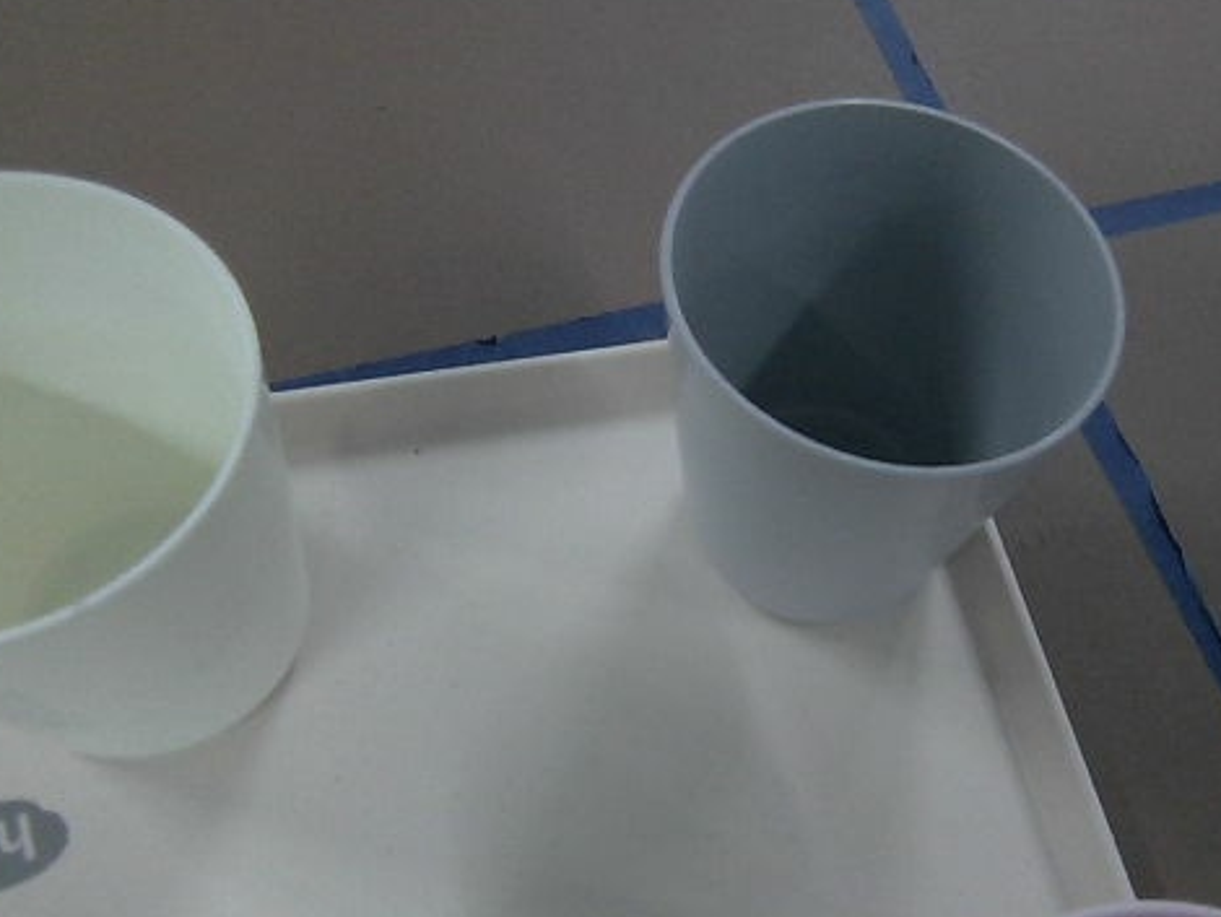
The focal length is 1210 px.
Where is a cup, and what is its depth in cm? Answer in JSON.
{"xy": [892, 297], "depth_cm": 24.6}
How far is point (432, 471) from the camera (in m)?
0.26
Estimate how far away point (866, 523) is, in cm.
19.9
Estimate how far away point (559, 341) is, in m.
0.28
